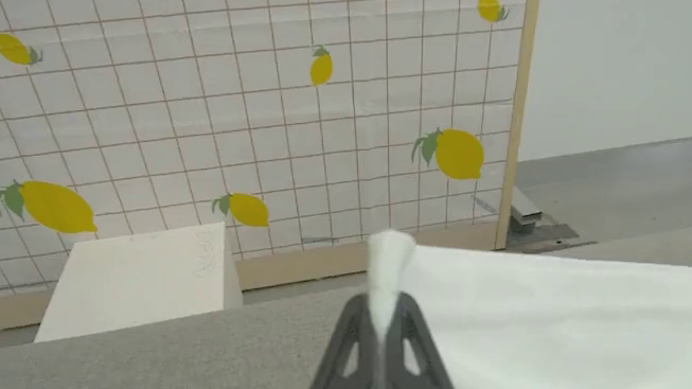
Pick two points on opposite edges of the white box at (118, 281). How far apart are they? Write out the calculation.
Real size ~ 23.9 cm
Endpoints: (53, 294), (234, 260)
Apparent size = sqrt((234 - 53)**2 + (294 - 260)**2) = 184 px
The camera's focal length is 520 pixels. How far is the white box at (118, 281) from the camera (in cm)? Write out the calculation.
Depth = focal length * real size / apparent size = 520 * 23.9 / 184 = 67.5 cm
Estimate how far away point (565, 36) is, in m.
0.919
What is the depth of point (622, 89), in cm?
101.0
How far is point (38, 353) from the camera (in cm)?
30.4
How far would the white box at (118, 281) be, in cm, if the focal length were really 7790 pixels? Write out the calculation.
Depth = focal length * real size / apparent size = 7790 * 23.9 / 184 = 1011.9 cm
